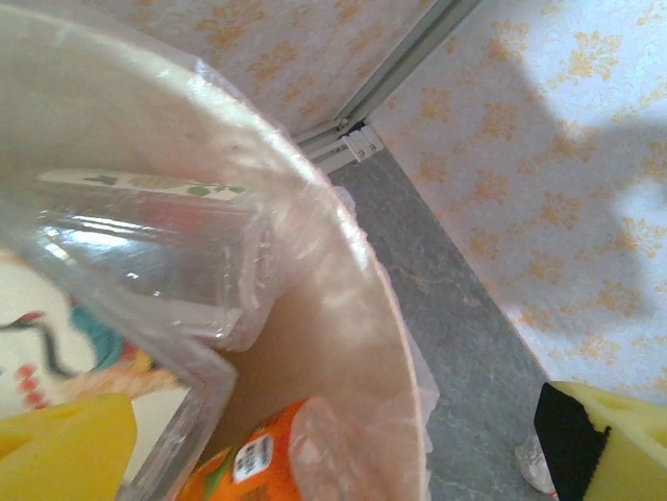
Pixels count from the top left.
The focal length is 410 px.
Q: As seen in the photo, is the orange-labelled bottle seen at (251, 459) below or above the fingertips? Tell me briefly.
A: In the photo, the orange-labelled bottle seen at (251, 459) is below the fingertips.
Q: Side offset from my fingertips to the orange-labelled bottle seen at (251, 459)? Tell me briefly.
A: About 0.03 metres left.
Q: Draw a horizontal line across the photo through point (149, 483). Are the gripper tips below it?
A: No.
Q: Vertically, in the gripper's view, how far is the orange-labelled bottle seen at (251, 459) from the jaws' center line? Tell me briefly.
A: Just 0.05 metres down.
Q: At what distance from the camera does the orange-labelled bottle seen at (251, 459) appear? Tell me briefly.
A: Maybe 0.13 metres.
